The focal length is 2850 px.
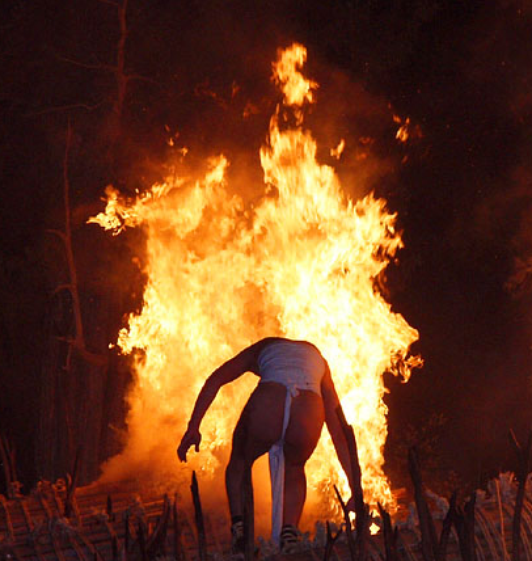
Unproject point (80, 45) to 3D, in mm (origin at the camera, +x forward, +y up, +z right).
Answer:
(19704, 1621, -1278)

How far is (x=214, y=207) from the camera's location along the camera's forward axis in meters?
18.9

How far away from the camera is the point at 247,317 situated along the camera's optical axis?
18391mm

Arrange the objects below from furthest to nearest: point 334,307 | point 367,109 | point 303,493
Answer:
1. point 367,109
2. point 334,307
3. point 303,493

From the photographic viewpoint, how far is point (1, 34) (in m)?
21.1

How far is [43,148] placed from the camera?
70.8 feet

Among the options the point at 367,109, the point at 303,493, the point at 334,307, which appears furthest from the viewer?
the point at 367,109

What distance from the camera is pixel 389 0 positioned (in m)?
20.4

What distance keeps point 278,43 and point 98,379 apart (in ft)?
9.21

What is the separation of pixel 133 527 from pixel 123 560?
227 centimetres

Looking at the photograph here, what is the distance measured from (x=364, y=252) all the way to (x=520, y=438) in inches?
112

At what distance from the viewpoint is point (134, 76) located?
19197 millimetres

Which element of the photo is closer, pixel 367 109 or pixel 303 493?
pixel 303 493

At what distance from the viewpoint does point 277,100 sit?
64.4 feet

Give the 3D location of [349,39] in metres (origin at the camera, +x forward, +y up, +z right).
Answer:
(20.25, 1.70, 0.59)

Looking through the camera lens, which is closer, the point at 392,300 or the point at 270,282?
the point at 270,282

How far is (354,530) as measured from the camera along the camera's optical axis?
9568mm

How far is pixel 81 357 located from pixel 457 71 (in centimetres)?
390

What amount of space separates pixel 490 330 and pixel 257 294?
317cm

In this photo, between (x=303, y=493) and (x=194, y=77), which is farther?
(x=194, y=77)

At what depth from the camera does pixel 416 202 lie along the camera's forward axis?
2137 cm

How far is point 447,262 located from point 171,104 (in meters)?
3.03

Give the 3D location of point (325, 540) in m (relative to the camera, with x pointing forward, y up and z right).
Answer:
(9.73, -0.89, 0.20)
